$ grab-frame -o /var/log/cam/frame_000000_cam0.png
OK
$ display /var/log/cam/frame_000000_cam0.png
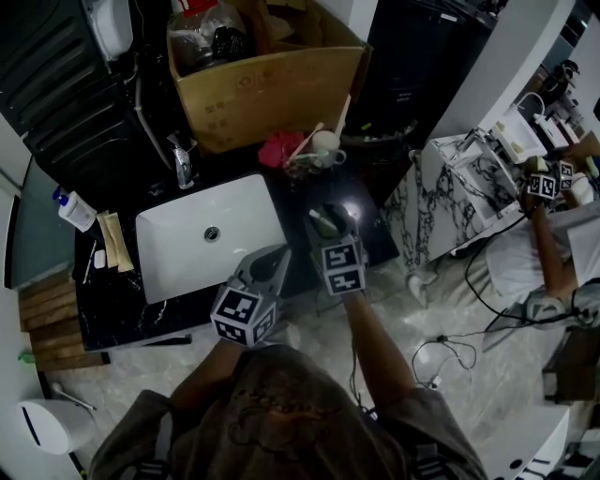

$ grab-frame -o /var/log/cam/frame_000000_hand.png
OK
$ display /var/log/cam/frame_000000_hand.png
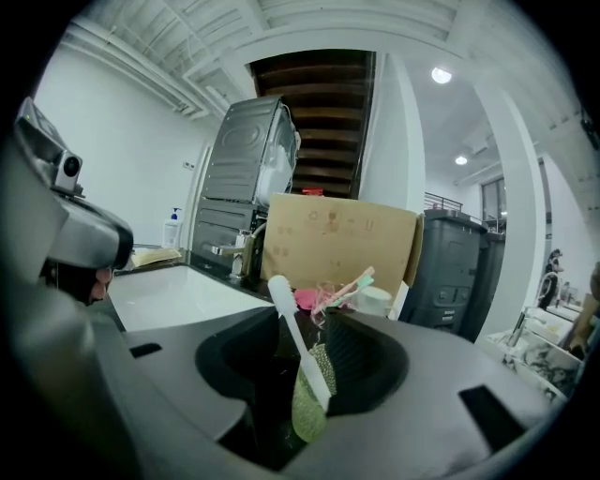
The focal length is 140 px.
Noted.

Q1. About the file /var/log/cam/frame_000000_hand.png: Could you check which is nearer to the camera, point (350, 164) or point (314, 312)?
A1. point (314, 312)

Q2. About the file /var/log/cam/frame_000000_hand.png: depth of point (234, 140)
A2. 80cm

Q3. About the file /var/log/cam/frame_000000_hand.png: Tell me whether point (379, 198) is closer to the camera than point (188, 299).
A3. no

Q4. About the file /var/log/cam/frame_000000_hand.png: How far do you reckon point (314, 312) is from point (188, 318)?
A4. 28cm

